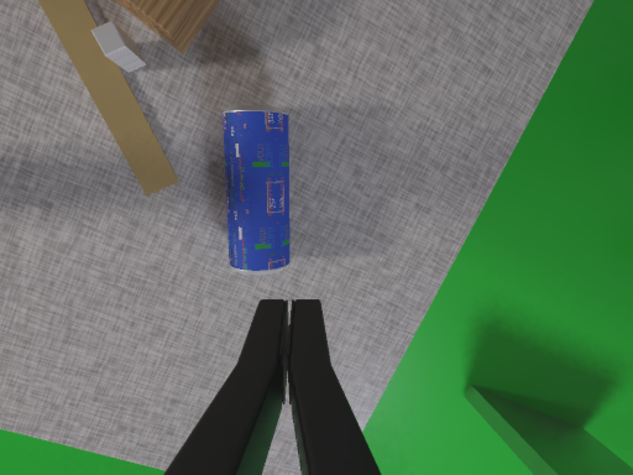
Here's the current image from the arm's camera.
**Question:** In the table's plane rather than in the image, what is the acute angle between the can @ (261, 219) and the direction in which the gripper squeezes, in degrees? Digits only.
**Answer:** 89

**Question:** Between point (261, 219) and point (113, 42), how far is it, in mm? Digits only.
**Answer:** 158

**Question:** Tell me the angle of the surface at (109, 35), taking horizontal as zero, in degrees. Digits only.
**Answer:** 1

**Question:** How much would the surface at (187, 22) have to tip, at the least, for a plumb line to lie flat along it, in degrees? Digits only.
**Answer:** 0

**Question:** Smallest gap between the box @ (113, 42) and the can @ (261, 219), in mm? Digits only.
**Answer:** 73

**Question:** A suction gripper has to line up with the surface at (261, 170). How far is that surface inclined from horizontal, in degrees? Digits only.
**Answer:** 6

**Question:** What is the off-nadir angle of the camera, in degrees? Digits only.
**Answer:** 15

